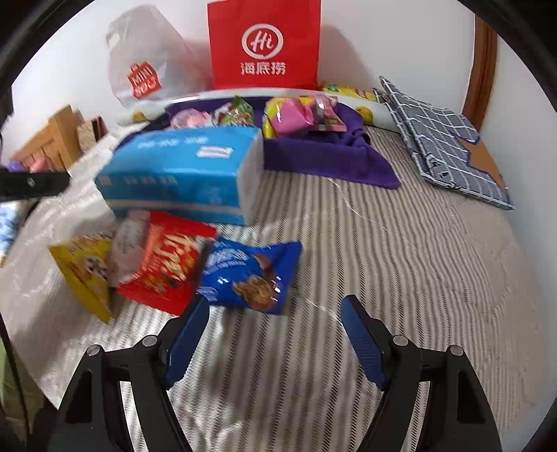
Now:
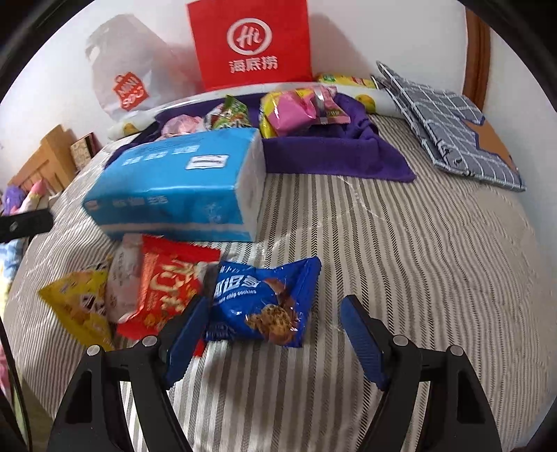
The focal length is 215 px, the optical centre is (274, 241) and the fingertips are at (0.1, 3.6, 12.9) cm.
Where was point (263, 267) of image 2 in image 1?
[253, 246]
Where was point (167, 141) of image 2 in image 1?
[177, 131]
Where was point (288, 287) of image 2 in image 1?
[272, 264]
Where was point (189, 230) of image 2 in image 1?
[191, 210]
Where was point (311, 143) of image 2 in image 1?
[307, 146]
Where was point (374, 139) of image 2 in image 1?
[365, 147]
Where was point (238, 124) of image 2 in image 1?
[243, 123]
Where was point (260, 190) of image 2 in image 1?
[257, 182]
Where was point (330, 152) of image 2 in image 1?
[324, 156]
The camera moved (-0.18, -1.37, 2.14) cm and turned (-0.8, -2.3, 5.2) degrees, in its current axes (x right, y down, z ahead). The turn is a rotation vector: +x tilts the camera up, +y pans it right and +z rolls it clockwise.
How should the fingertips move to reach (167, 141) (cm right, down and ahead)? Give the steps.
In image 1: (177, 131)
Lens distortion: too large to triangulate
Depth ≈ 15.7 cm
Right of the camera ≈ -9.5 cm
Down from the camera ≈ -8.9 cm
From the fingertips = (right, down, depth) - fingertips = (-9.5, -8.9, 15.7) - (0.1, 3.6, 12.9) = (-9.6, -12.5, 2.8) cm
Between the fingers? no
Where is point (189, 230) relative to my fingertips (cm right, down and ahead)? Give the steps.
In image 1: (191, 210)
Lens distortion: too large to triangulate
Depth ≈ 14.7 cm
Right of the camera ≈ -6.2 cm
Down from the camera ≈ -0.8 cm
From the fingertips = (right, down, depth) - fingertips = (-6.2, -0.8, 14.7) - (0.1, 3.6, 12.9) = (-6.3, -4.4, 1.8) cm
Between the fingers? no
